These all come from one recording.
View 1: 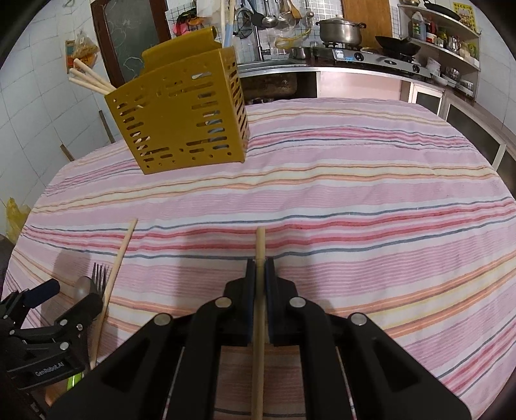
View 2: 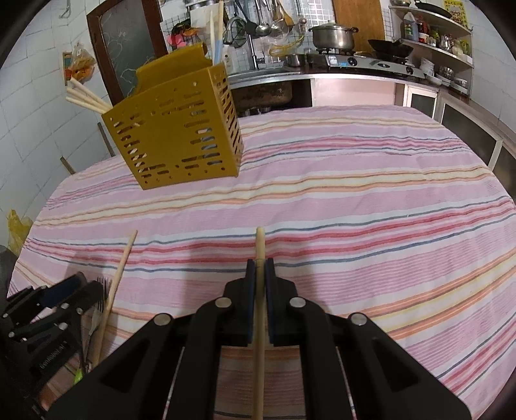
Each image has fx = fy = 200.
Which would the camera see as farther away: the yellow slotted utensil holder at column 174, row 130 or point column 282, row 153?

point column 282, row 153

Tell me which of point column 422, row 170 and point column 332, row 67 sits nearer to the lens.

point column 422, row 170

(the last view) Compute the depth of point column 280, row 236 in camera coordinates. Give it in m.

0.157

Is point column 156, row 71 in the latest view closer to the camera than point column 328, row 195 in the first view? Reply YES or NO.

NO.

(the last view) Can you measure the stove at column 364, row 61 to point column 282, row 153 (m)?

0.999

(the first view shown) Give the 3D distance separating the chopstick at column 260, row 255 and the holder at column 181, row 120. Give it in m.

0.163

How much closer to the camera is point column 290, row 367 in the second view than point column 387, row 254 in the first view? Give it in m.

0.029

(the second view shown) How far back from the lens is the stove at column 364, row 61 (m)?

0.705

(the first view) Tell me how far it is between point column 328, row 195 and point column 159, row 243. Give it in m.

0.153

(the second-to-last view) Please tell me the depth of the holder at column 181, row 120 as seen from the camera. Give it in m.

0.186

